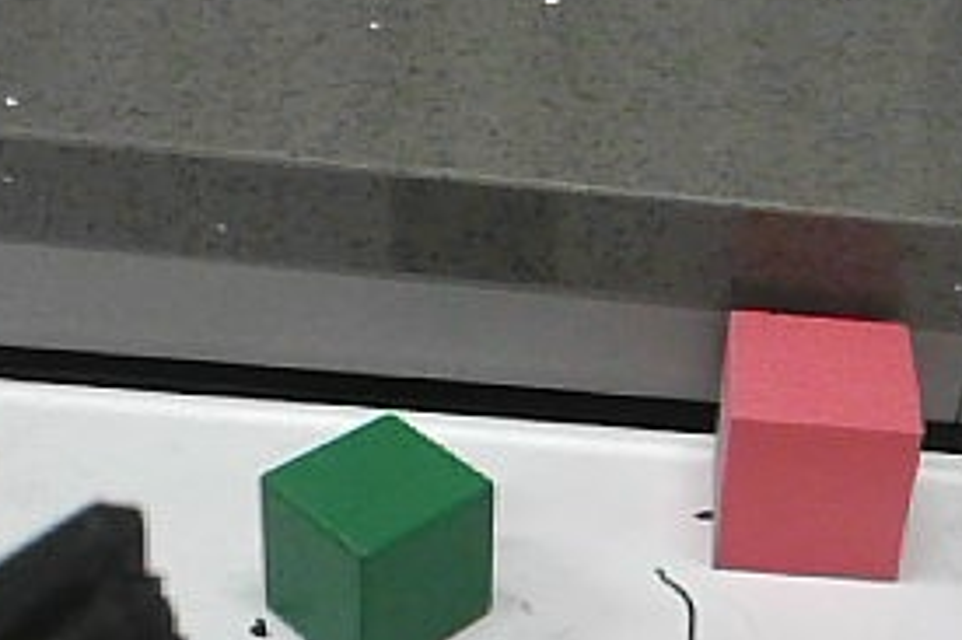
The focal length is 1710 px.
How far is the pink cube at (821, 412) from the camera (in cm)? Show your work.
Real size: about 8.0 cm
Endpoints: (808, 571), (829, 320)
Size in the image = sqrt((829 - 808)^2 + (571 - 320)^2) = 252 px
Distance from the camera = focal length * real size / size in the image = 1710 * 8.0 / 252 = 54.3 cm
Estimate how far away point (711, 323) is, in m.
0.581
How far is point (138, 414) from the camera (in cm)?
57.9
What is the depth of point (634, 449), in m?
0.589
